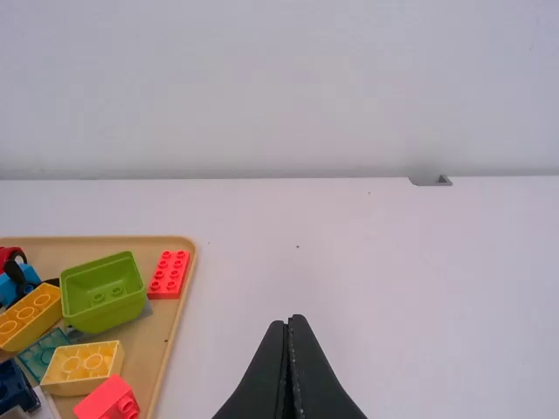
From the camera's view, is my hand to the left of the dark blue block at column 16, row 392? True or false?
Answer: false
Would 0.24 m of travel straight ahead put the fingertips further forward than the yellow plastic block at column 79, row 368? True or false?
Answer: true
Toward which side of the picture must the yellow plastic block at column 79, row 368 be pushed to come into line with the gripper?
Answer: right
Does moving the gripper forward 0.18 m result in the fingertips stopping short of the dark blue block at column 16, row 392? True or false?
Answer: false
